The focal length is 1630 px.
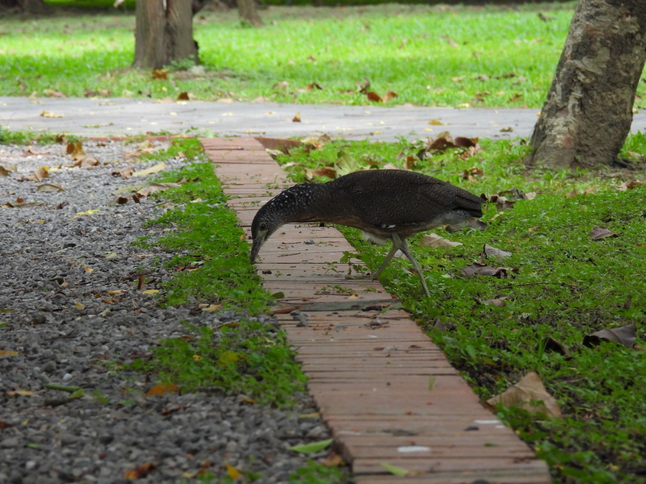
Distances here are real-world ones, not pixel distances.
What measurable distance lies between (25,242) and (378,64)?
762 inches

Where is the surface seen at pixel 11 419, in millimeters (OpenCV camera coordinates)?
(-1214, 690, 6355)

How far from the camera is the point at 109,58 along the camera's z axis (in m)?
31.5

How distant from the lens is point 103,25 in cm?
4831

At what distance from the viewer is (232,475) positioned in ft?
17.8

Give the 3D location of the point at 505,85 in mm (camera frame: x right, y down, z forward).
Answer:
(2909, -2497, 25984)

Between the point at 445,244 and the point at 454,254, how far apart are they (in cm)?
34

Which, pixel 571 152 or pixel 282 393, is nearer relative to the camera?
pixel 282 393

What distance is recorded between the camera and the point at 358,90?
25687 millimetres

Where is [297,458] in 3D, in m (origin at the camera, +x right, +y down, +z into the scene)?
(-0.09, 0.75, 5.68)

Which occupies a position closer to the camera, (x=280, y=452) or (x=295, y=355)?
(x=280, y=452)

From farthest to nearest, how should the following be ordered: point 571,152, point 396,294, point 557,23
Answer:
1. point 557,23
2. point 571,152
3. point 396,294

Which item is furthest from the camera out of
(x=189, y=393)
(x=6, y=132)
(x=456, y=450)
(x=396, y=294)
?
(x=6, y=132)

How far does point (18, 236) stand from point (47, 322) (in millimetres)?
3573

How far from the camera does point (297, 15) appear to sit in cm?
5091

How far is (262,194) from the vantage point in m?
13.1

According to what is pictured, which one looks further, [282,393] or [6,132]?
[6,132]

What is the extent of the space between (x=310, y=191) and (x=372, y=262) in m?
1.08

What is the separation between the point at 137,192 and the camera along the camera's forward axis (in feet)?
46.0

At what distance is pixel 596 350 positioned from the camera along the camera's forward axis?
7.96m

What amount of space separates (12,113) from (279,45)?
14.0 meters

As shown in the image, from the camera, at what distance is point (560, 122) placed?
15.1m

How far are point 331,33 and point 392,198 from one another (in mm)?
31181
